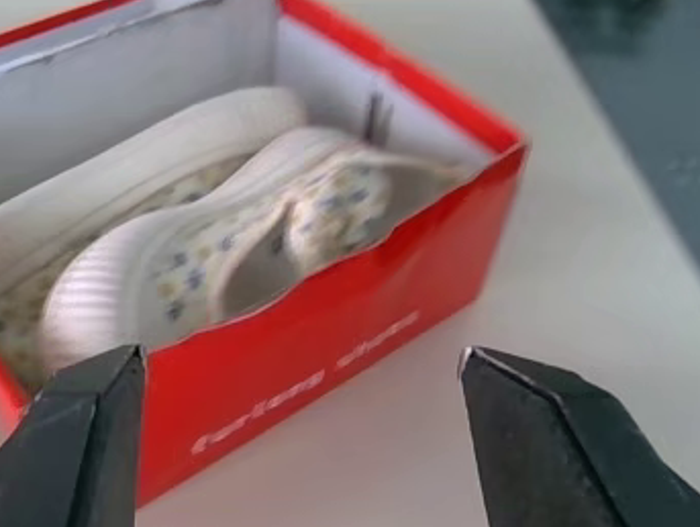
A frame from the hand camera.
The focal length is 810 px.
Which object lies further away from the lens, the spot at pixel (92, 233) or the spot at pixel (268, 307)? The spot at pixel (92, 233).
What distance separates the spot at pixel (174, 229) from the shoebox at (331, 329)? 55 millimeters.
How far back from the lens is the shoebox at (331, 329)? 242 millimeters.
